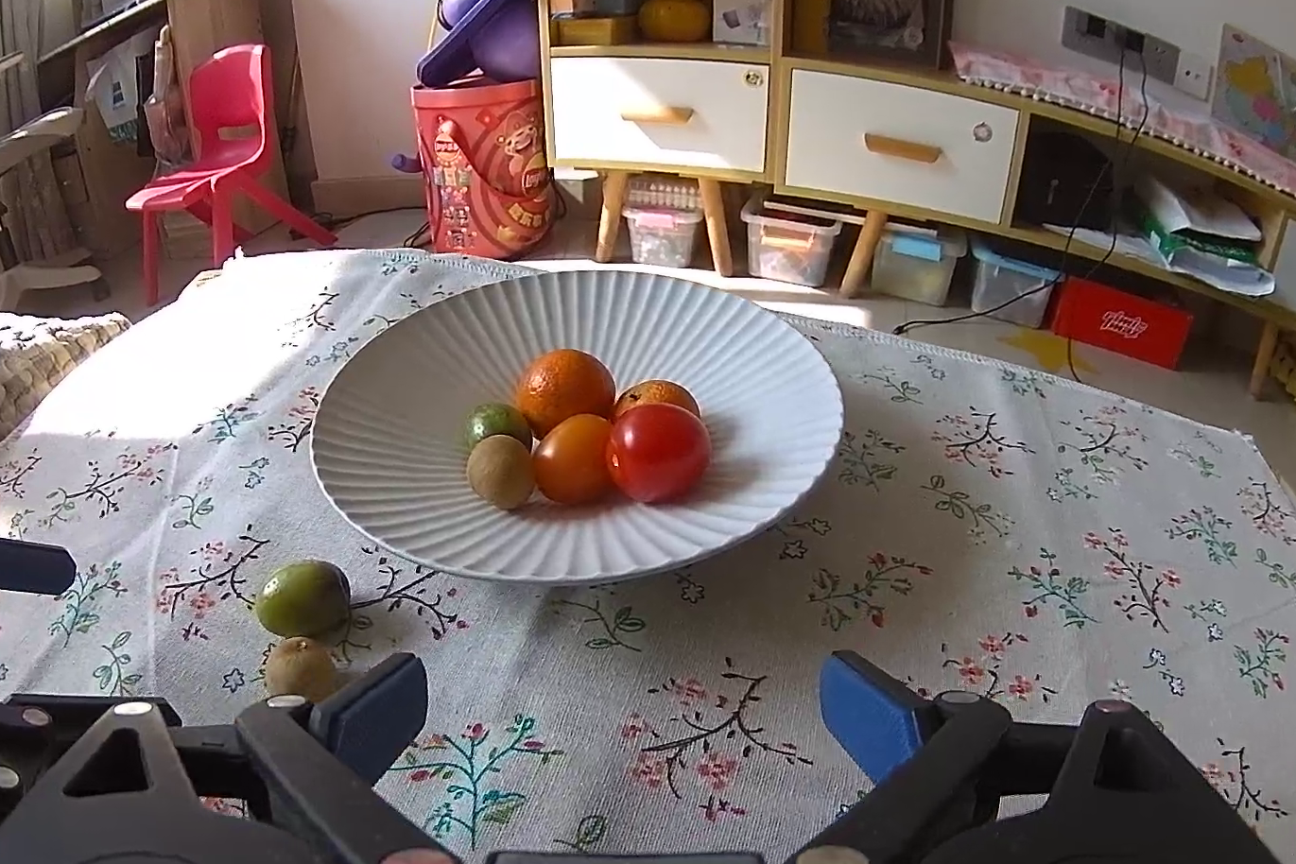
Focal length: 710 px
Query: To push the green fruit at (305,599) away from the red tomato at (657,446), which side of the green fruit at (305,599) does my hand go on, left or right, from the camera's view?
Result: Right
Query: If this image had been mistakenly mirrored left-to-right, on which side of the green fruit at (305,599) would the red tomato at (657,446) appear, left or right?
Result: Left
